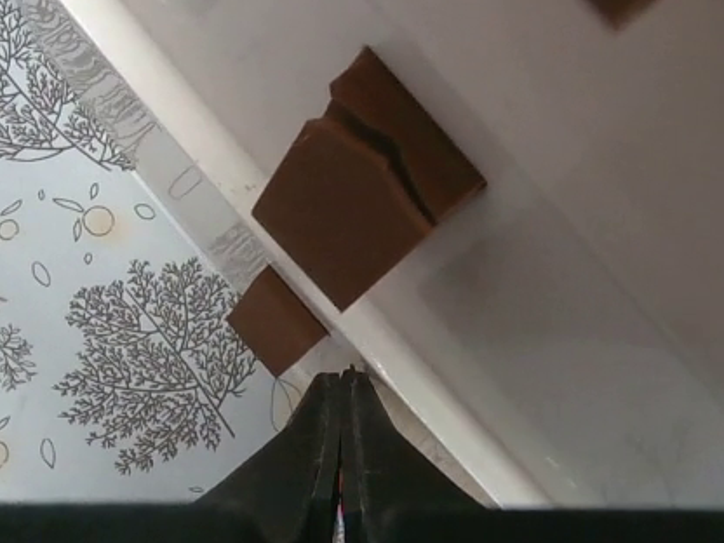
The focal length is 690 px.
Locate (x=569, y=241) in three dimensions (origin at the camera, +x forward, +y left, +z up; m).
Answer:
(0.074, -0.022, 0.003)

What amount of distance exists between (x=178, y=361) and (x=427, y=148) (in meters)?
0.142

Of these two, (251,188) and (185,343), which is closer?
(251,188)

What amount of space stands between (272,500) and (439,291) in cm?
3.9

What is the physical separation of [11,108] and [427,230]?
0.175 meters

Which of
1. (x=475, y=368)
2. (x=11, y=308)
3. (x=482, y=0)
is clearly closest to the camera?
(x=482, y=0)

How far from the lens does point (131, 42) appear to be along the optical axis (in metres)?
0.118

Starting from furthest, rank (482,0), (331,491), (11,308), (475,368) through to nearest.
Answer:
(11,308) → (475,368) → (331,491) → (482,0)

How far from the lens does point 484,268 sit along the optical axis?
0.289ft

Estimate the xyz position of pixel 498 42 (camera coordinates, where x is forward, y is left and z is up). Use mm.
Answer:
(64, -13, 21)

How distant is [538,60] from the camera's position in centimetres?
6.2

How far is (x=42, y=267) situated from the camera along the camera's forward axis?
0.198 meters

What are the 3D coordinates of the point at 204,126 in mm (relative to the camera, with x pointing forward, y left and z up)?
(118, 27, 25)

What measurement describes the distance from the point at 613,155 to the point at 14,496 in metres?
0.184

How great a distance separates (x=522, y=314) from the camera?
8.8 cm

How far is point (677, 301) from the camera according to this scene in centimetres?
6.8

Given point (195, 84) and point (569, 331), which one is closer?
point (569, 331)

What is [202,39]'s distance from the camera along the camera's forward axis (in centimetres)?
10.4

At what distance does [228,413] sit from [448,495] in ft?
0.421

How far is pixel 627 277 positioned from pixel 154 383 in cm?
15.7

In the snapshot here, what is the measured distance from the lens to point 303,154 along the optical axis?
0.085 m

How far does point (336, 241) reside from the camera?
0.296 ft

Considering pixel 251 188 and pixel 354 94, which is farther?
pixel 251 188
